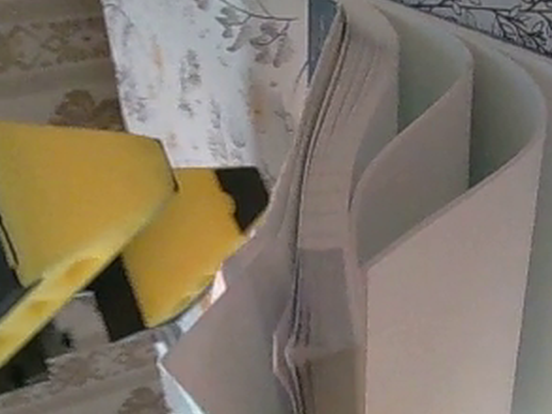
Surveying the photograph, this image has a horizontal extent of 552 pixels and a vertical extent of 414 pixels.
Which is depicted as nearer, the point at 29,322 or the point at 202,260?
the point at 29,322

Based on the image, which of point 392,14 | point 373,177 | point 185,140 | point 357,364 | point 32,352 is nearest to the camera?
point 357,364

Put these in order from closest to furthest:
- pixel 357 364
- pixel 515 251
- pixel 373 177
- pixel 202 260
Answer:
pixel 357 364 → pixel 373 177 → pixel 515 251 → pixel 202 260

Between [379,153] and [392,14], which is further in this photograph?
[392,14]

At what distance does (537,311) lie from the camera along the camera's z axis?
148 millimetres

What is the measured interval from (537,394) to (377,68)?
0.082m

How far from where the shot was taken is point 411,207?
115 mm

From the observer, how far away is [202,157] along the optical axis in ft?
1.199

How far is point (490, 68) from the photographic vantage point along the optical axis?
5.46 inches

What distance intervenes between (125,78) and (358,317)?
0.448 meters

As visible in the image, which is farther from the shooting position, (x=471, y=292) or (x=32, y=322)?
(x=32, y=322)

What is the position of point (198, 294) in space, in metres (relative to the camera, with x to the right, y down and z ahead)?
(-0.026, 0.030, 0.247)

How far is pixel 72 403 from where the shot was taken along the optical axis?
665 millimetres

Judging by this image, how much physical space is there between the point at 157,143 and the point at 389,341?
8.3cm

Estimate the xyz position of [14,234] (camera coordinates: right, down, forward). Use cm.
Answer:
(-5.1, 0.6, 14.7)

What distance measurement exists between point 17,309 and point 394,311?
0.084 m

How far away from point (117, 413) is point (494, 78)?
0.621m

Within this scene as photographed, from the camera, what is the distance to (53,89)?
1.886 feet

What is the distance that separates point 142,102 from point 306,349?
41.0cm

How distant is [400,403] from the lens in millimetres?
110

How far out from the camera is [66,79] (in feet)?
1.889

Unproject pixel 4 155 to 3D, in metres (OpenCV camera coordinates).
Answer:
(-0.054, -0.010, 0.150)

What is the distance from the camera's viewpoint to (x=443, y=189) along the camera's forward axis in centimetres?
12.4
